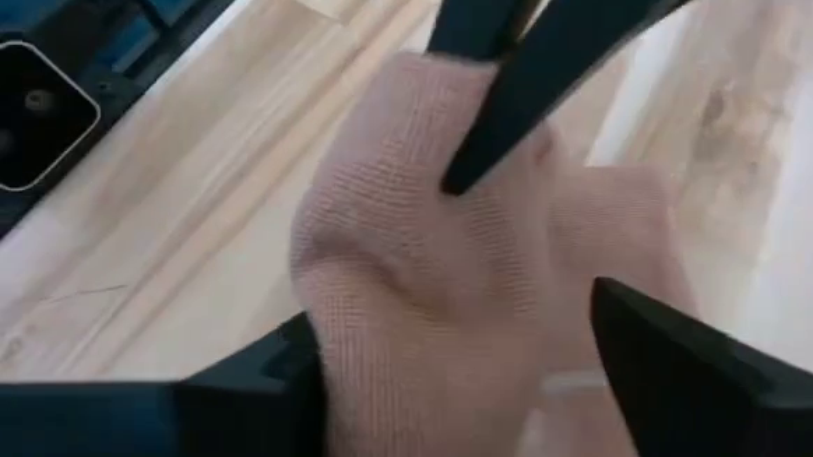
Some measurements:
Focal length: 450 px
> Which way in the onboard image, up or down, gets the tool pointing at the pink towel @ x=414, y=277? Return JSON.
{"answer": "up"}
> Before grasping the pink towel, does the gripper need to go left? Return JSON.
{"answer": true}
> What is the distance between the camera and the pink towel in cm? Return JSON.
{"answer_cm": 8.1}
